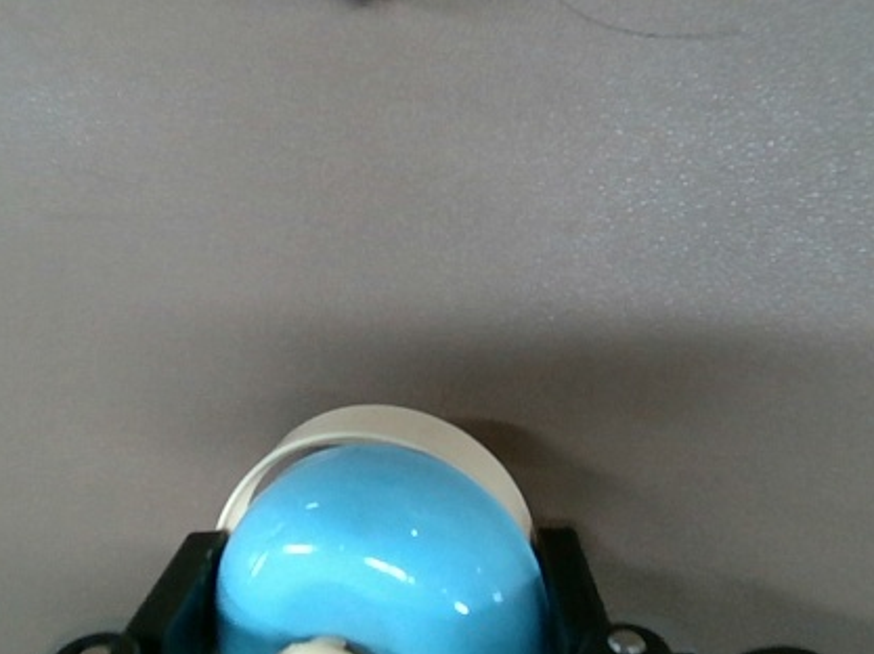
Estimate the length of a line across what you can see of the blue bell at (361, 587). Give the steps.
Physical size ≈ 5.3 cm
Edge pixels: (216, 587), (543, 587)
Apparent size = 543 − 216 = 327 px
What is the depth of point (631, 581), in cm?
15.7
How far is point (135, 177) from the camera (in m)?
0.189
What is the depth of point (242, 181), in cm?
18.1
